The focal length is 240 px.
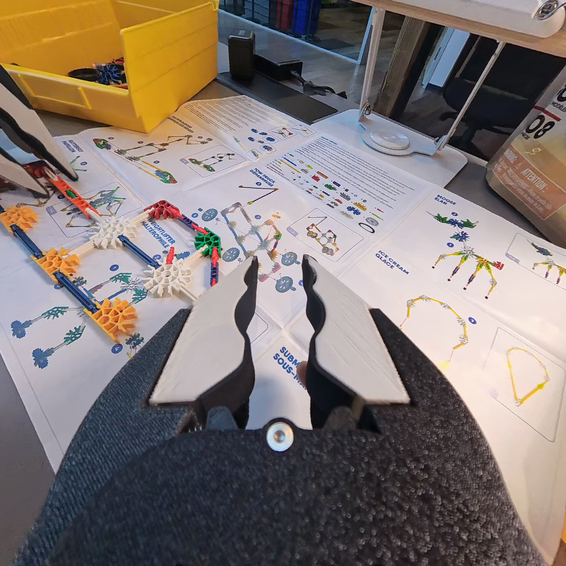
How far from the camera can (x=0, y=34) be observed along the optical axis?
0.302 metres

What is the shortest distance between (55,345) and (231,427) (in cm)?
17.7

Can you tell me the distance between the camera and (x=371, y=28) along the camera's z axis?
8.969 ft

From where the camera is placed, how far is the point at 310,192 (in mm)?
291

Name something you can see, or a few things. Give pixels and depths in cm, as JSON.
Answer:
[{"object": "unfolded instruction sheet", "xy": [352, 233], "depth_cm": 25.4}, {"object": "yellow parts bin", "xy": [147, 76], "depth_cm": 29.3}]

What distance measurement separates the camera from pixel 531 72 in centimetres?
139.7

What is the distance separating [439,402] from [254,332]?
135 mm

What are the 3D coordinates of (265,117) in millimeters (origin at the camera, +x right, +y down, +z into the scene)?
(-28, -271, 389)

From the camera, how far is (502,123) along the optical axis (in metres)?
1.329

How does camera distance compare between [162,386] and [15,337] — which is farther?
[15,337]

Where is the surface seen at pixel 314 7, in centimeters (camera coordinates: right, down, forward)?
(43.9, -389.3, 335.6)

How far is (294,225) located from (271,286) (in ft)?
0.268

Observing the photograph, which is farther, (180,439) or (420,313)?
(420,313)

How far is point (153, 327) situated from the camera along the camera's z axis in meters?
0.176

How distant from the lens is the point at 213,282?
19.7 cm

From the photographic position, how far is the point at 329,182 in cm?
30.8

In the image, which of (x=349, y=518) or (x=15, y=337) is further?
(x=15, y=337)

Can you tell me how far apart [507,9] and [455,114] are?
1.892m
